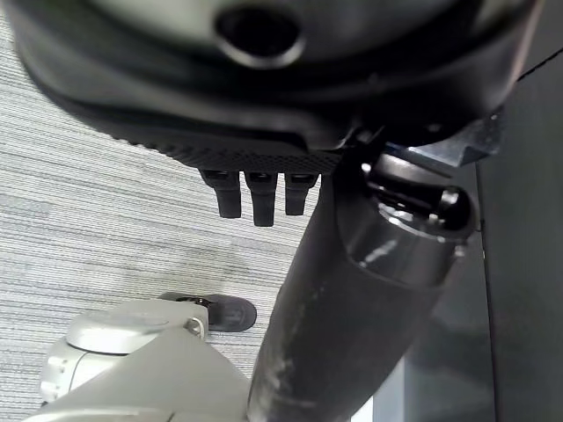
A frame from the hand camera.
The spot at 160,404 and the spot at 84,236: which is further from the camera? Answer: spot at 84,236
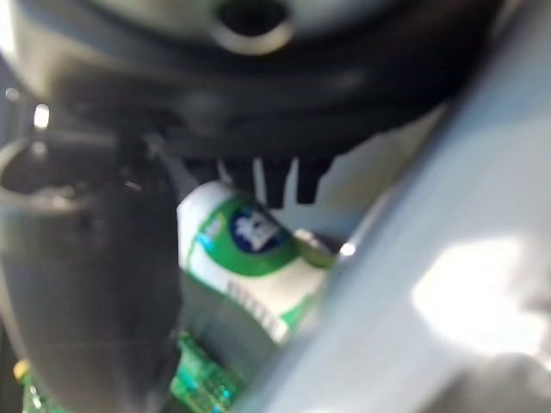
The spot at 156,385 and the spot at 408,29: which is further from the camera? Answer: spot at 156,385
